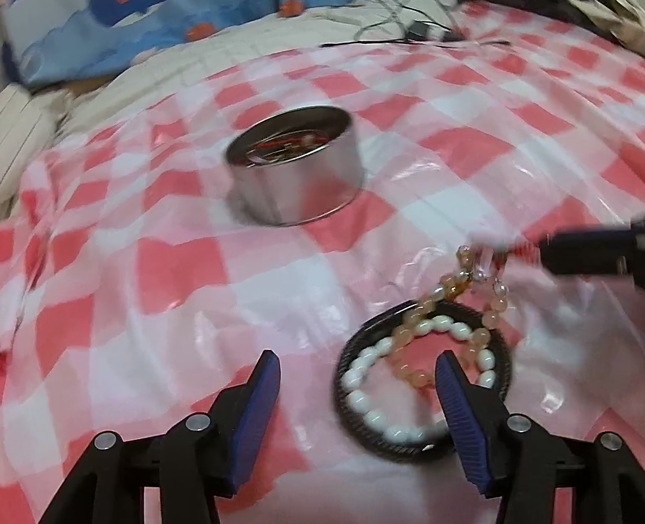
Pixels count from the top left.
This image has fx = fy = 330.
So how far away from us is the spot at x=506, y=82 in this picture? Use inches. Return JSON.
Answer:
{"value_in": 12.0}
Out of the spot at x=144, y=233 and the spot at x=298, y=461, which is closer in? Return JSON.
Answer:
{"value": "spot at x=298, y=461"}
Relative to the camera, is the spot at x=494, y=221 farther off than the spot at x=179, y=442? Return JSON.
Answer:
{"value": true}
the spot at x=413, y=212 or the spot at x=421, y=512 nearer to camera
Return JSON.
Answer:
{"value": "spot at x=421, y=512"}
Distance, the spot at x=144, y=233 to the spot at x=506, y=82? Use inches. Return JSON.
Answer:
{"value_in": 15.4}
